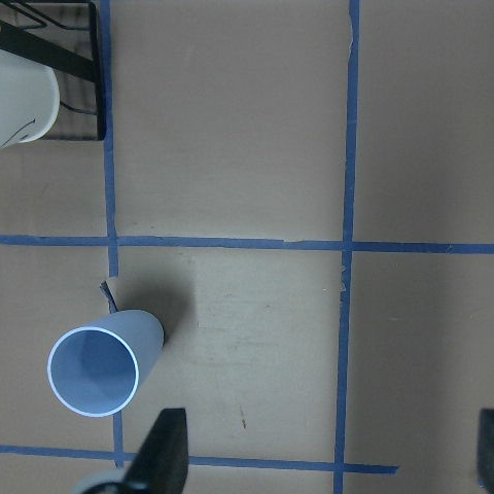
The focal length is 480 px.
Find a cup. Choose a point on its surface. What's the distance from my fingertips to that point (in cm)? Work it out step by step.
Where the fingertips would meet: at (329, 420), depth ≈ 16.0 cm
Cup: at (98, 365), depth ≈ 46.5 cm
Ahead = object depth − fingertip depth = 46.5 − 16.0 = 30.5 cm
Right of the fingertips ≈ -20.1 cm
Down from the fingertips ≈ 5.6 cm
Distance = √(ahead² + right² + down²) = √(30.5² + (-20.1)² + 5.6²) = 37.0 cm
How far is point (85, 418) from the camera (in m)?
0.518
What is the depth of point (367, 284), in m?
0.481
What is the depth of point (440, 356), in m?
0.486
